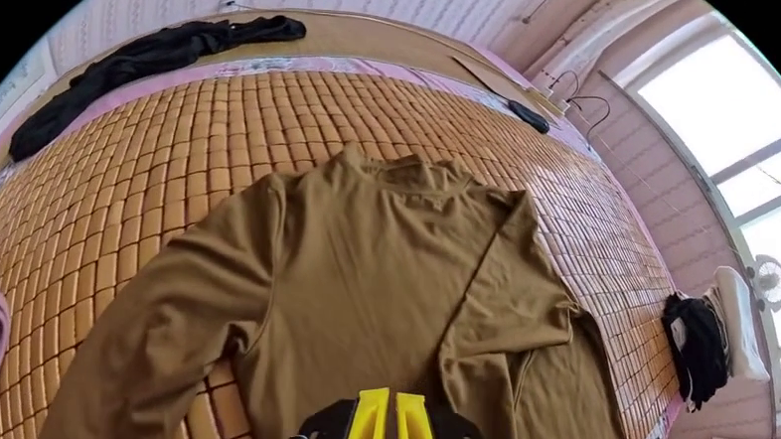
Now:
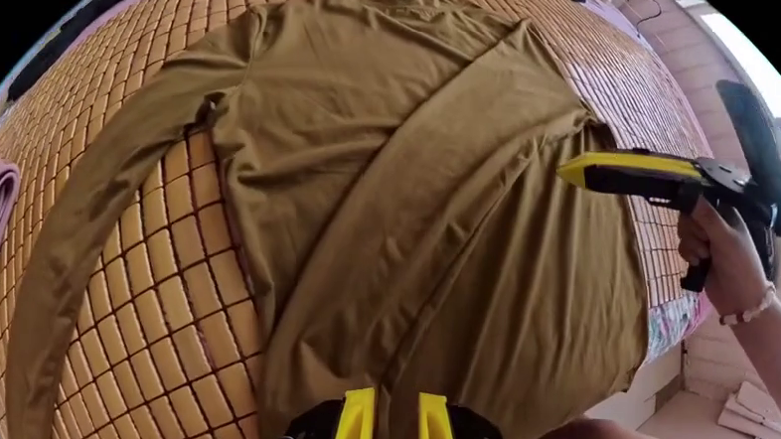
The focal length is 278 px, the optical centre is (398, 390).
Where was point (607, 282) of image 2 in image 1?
out of view
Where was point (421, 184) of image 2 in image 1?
hidden
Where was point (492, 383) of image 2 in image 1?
out of view
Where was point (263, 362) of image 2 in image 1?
out of view
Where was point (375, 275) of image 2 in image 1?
out of view
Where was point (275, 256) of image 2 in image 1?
out of view
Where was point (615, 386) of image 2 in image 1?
out of view
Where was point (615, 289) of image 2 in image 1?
out of view
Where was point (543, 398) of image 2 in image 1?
out of view
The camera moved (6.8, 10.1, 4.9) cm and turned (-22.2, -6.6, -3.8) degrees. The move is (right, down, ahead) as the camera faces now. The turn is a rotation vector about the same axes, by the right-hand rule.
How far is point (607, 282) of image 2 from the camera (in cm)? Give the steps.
Match in image 1: out of view, so can't triangulate
Estimated depth ≈ 22.0 cm
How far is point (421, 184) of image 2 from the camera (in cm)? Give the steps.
Match in image 1: hidden, so can't triangulate
Estimated depth ≈ 16.2 cm
